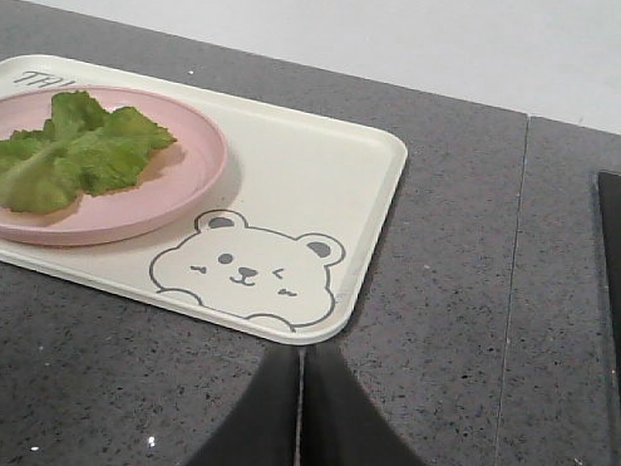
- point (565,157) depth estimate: 58.2 cm
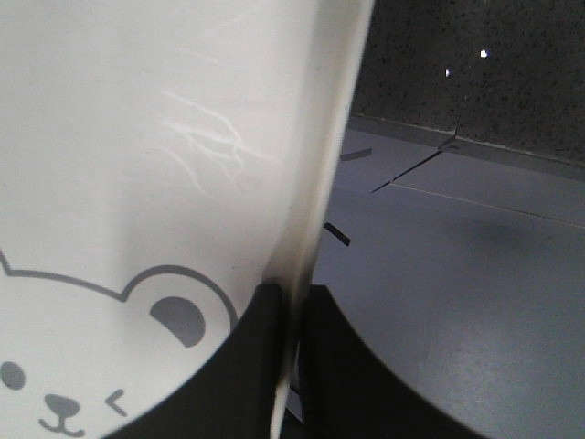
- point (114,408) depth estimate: 14.4 cm
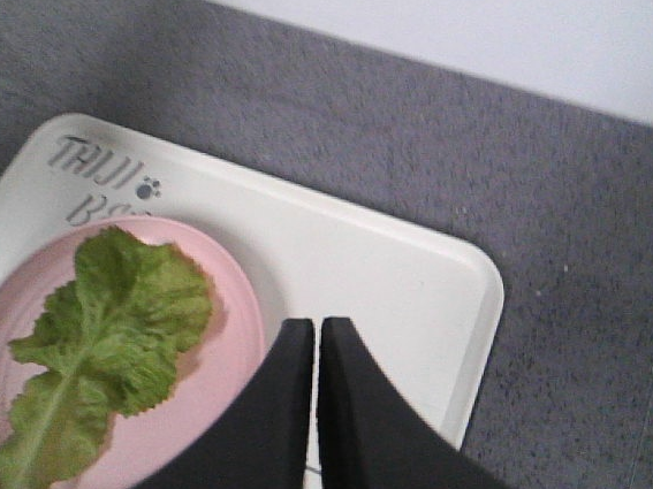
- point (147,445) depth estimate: 35.4 cm
